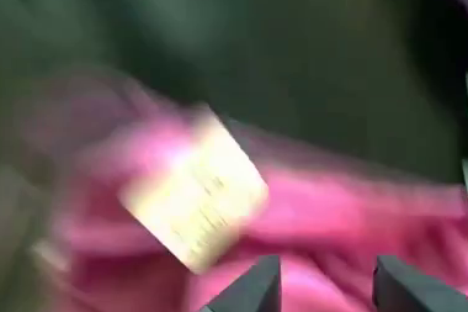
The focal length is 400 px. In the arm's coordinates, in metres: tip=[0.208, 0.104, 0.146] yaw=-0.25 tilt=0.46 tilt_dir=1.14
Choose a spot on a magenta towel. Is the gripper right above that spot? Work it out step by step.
Magenta towel: pixel (341, 227)
Where the gripper would land: (289, 251)
Gap right in the image ≈ 0.019 m
Gap up in the image ≈ 0.013 m
Image right, in the arm's axes = (cos(yaw), sin(yaw)) = (cos(-0.25), sin(-0.25)) = (0.969, -0.247)
Image up, in the arm's axes = (-sin(yaw), cos(yaw)) = (0.247, 0.969)
Move = gap right × image right + gap up × image up = 0.019 × (0.969, -0.247) + 0.013 × (0.247, 0.969) = (0.022, 0.008) m
New position = tip + move = (0.208, 0.104) + (0.022, 0.008) = (0.230, 0.112) m
Length of the move = √(0.022² + 0.008²) = 0.023 m
Lined up (within 0.02 m)? 0.023 ≥ 0.02, so no
